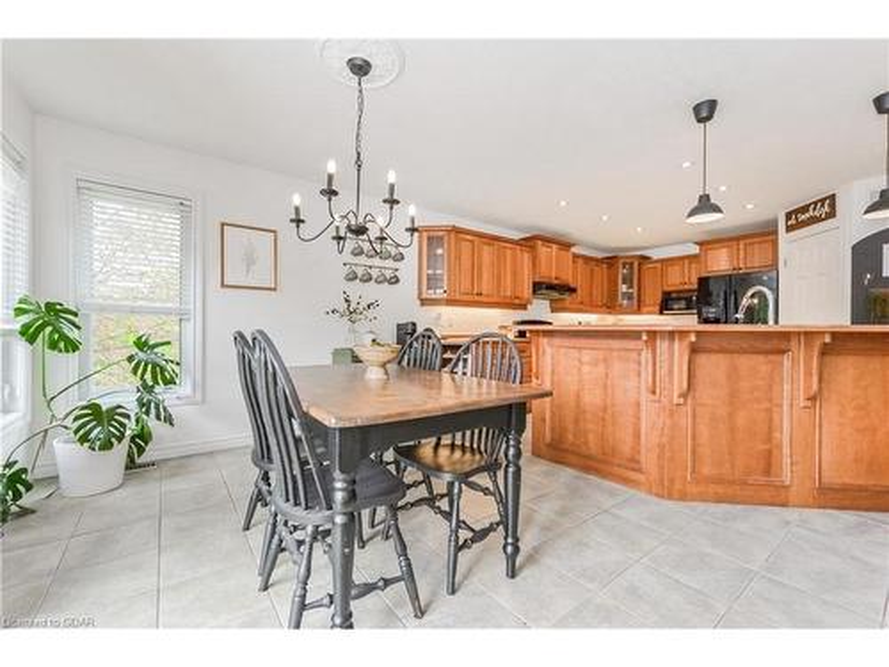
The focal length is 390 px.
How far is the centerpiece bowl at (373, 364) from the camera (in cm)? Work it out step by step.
Opposite edges: (353, 347), (400, 347)
Real span ≈ 23.0 cm
Span in pixels = 400 - 353 = 47 px
Distance from the camera = focal length * real span / span in pixels = 390 * 23.0 / 47 = 190.9 cm
